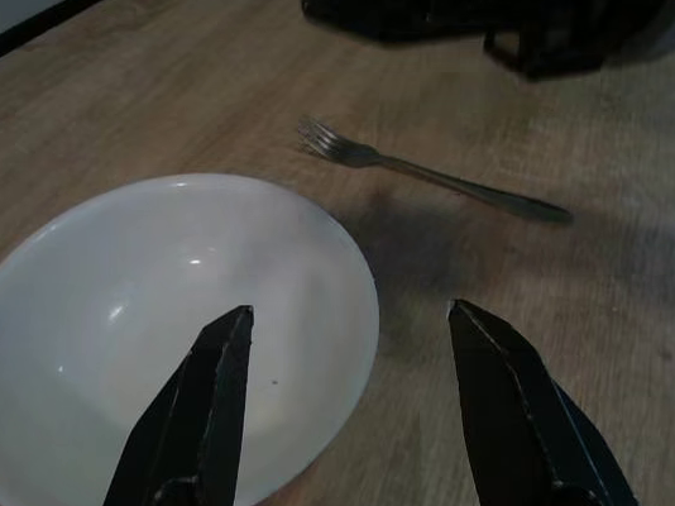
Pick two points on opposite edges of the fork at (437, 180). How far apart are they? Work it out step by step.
Physical span: about 16.2 cm
Edge pixels: (299, 131), (551, 222)
Span in pixels = sqrt((551 - 299)^2 + (222 - 131)^2) = 268 px
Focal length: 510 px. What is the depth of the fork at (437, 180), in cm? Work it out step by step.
Distance from the camera = focal length * physical span / span in pixels = 510 * 16.2 / 268 = 30.8 cm
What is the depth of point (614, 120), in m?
0.34
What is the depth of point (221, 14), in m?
0.46
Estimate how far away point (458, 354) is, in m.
0.10
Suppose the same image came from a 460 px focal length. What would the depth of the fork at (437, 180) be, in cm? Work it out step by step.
Distance from the camera = focal length * physical span / span in pixels = 460 * 16.2 / 268 = 27.8 cm
